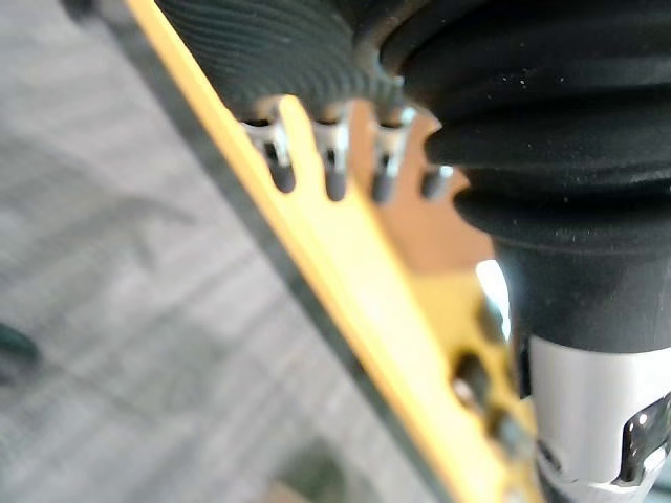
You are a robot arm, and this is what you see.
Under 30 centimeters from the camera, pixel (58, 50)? No.
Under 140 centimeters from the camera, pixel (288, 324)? Yes.
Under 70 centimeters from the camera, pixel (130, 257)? Yes.
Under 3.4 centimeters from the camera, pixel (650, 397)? No.
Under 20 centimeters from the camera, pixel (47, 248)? No.
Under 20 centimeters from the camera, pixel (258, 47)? Yes.
